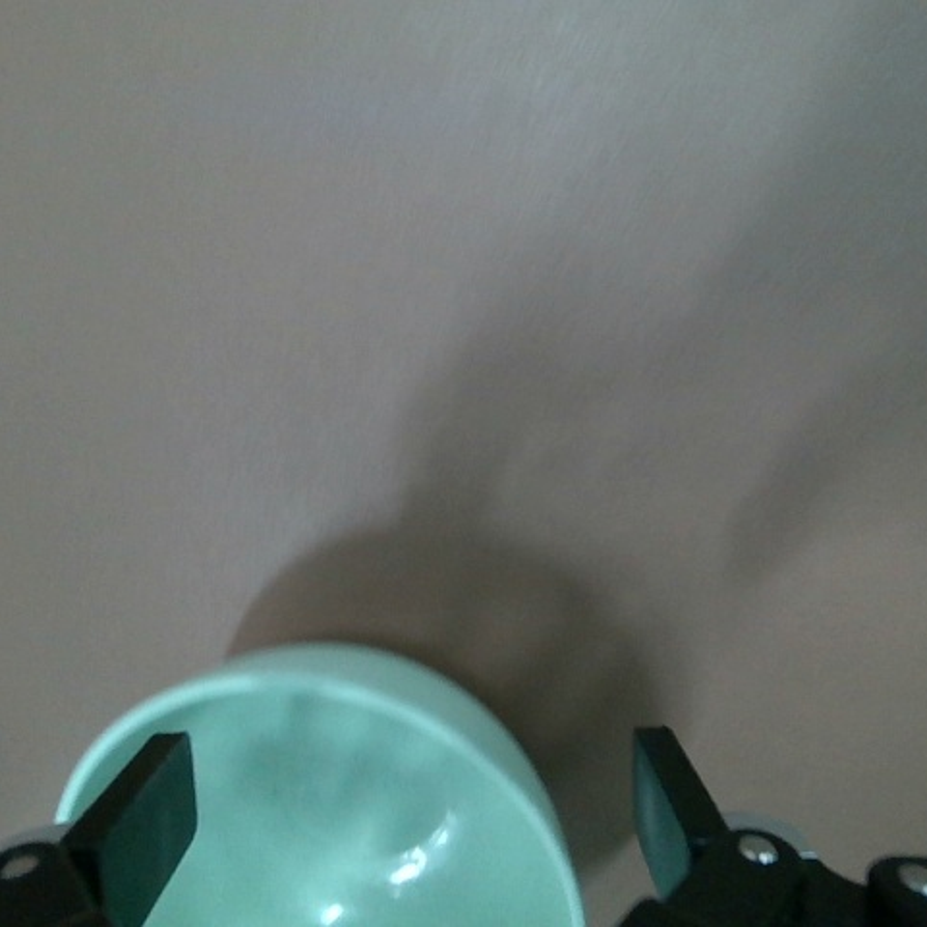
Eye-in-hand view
the mint-green bowl at (365,796) left-right relation to gripper: left
Image-frame vertical shift to point the jaws at the mint-green bowl at (365,796): down
remaining stroke from fingertips to the mint-green bowl at (365,796): 5.7 centimeters
